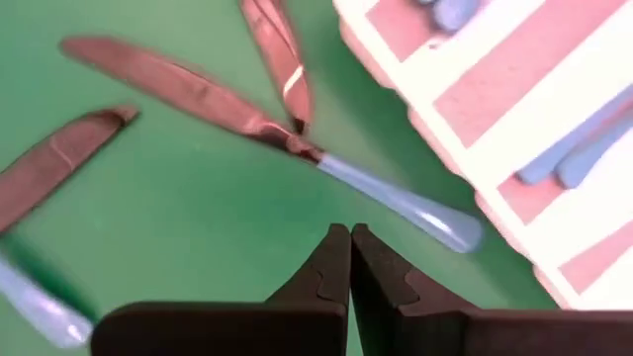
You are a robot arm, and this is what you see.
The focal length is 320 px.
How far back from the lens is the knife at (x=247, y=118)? I'd say 16.2 cm.
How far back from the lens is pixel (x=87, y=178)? I'd say 15.6 cm.
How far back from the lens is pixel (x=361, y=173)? I'd say 17.2 cm.
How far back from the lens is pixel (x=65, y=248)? I'd say 15.7 cm.
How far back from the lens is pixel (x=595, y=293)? I'd say 18.8 cm.
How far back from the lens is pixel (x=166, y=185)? I'd say 16.1 cm.
